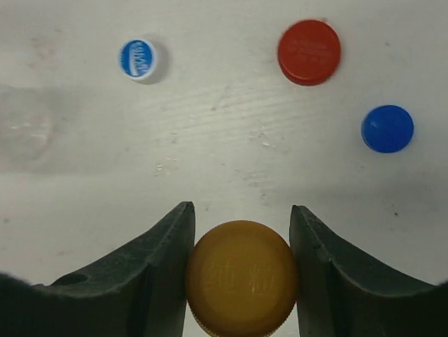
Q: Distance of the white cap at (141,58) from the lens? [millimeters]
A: approx. 242 millimeters
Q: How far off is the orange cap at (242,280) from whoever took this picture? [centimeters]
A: approx. 12.1 centimeters
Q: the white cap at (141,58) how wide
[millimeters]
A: approx. 25 millimeters
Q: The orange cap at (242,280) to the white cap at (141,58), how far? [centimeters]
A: approx. 17.6 centimeters
